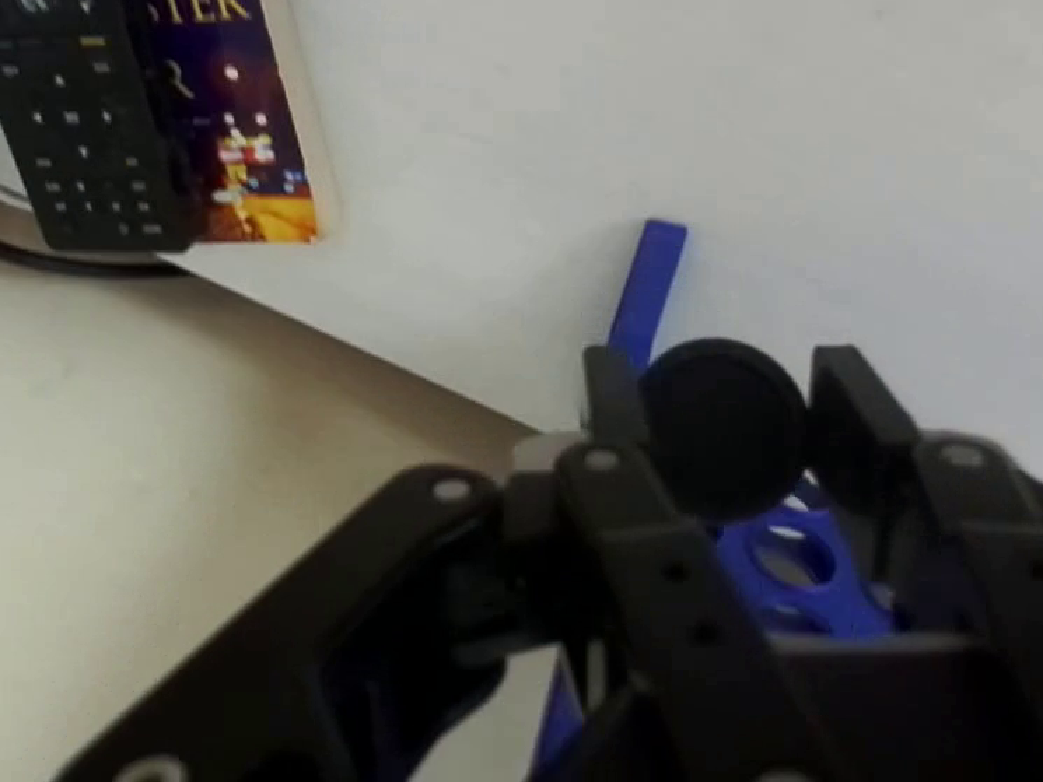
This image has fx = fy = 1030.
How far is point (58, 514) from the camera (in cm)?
36.2
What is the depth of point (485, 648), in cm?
12.0
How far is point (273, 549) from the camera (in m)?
0.39
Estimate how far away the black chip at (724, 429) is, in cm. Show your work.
True size ≈ 3.1 cm
Edge pixels: (717, 339), (732, 523)
Size in the image = √((732 - 717)² + (523 - 339)²) = 185 px
Distance from the camera = focal length · true size / size in the image = 1030 · 3.1 / 185 = 17.3 cm
